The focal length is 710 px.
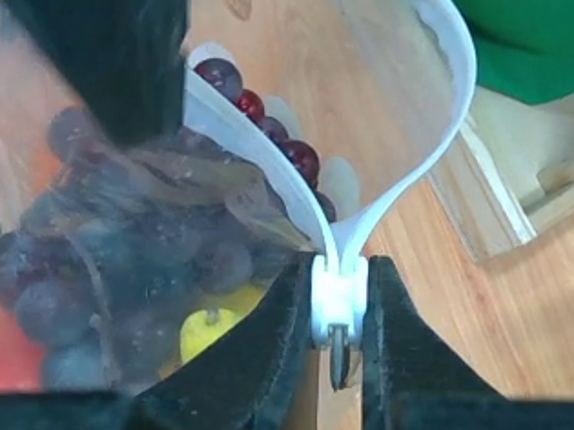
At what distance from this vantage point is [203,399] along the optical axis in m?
0.08

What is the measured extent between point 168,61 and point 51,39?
1.8 cm

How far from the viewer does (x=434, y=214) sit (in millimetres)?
489

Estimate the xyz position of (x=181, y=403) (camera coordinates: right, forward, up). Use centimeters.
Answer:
(-1.1, 7.6, -1.9)

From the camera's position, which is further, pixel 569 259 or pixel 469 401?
pixel 569 259

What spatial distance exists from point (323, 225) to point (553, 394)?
42.1 cm

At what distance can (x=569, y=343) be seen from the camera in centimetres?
50.6

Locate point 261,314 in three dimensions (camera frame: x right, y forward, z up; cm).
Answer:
(-0.4, 10.9, -1.5)

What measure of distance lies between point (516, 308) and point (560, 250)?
71mm

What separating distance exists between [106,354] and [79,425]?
164mm

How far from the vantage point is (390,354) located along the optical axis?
3.58 inches

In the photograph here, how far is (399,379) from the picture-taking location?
0.08 meters

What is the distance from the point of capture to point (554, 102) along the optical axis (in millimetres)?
566

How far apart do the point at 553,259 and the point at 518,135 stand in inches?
3.94

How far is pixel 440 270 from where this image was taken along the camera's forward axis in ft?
1.57

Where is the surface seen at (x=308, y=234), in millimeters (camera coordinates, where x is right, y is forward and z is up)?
(4, 133, -3)

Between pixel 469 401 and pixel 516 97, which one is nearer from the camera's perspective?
pixel 469 401

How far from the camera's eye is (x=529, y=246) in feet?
1.70

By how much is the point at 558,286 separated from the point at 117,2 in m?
0.50

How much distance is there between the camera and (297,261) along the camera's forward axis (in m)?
0.14
